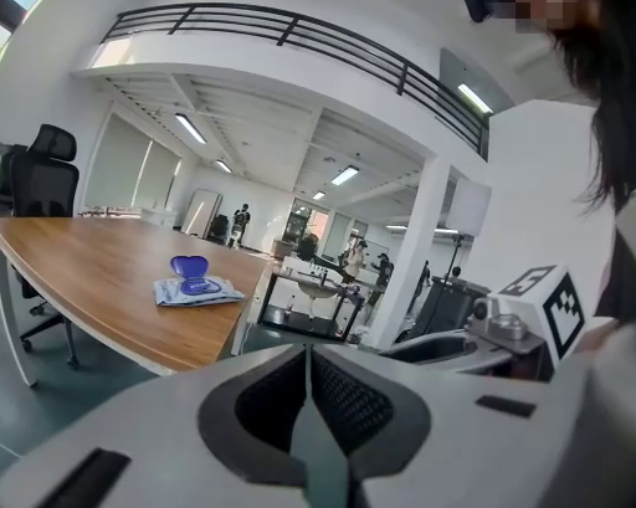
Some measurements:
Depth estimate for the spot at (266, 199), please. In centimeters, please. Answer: I'd say 453.2 cm.
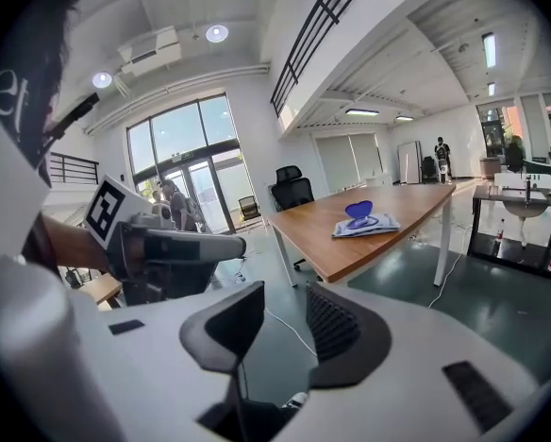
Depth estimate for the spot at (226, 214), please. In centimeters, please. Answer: I'd say 424.9 cm.
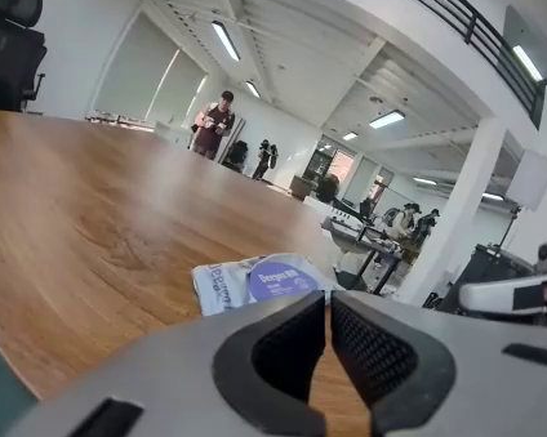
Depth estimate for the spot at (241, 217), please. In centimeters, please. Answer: I'd say 52.5 cm.
